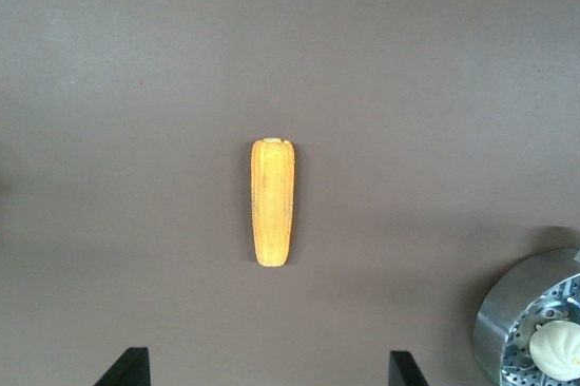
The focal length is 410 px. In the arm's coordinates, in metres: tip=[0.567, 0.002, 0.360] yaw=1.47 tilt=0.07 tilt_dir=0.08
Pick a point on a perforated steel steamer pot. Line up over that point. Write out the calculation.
Perforated steel steamer pot: pixel (509, 322)
Going straight down, the gripper lands at: (284, 211)
Gap right in the picture ~ 0.261 m
Gap up in the picture ~ -0.130 m
Picture right, in the arm's axes = (cos(yaw), sin(yaw)) = (cos(1.47), sin(1.47)) = (0.101, 0.995)
Picture up, in the arm's axes = (-sin(yaw), cos(yaw)) = (-0.995, 0.101)
Move = gap right * picture right + gap up * picture up = 0.261 * (0.101, 0.995) + (-0.130) * (-0.995, 0.101) = (0.156, 0.247) m
Goal = tip + move = (0.567, 0.002) + (0.156, 0.247) = (0.723, 0.249) m
Length of the move = sqrt(0.156**2 + 0.247**2) = 0.292 m
Lined up already (within 0.02 m)? 0.292 >= 0.02, so no
